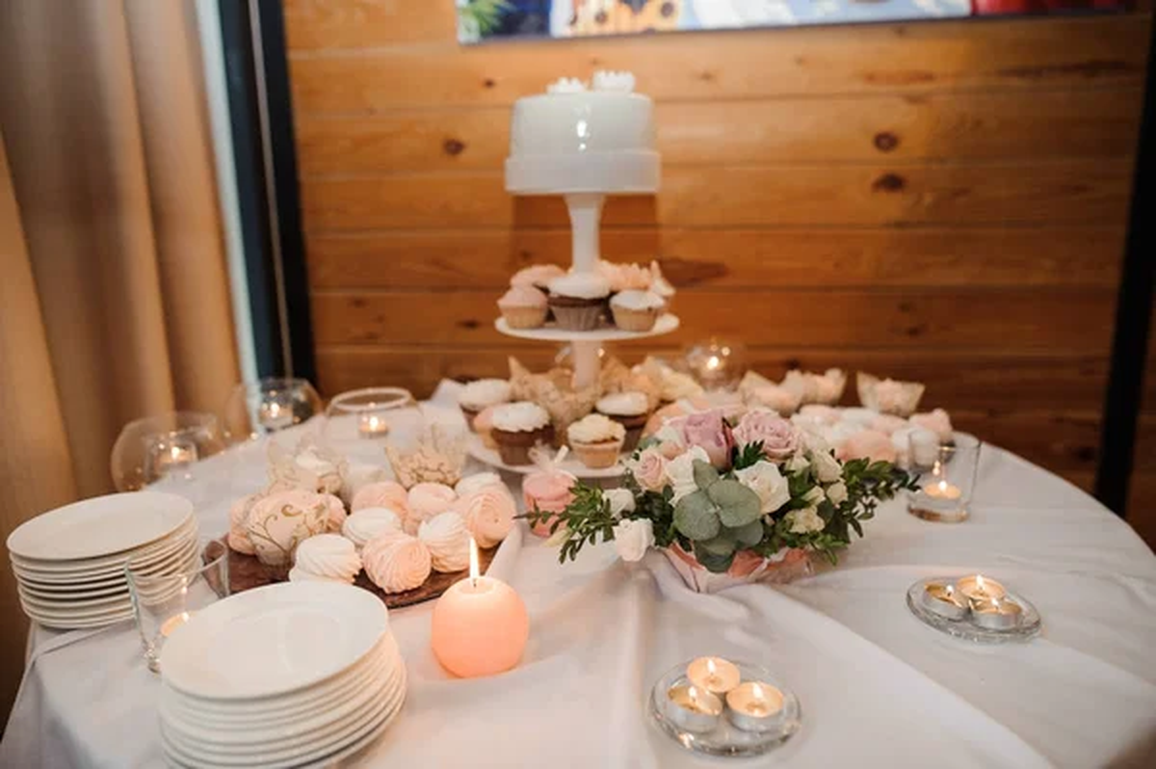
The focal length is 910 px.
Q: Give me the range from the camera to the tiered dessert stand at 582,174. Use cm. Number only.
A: 113.5
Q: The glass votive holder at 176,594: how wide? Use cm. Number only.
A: 6.8
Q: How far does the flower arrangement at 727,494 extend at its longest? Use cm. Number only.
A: 36.9
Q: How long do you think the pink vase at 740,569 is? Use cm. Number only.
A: 13.4
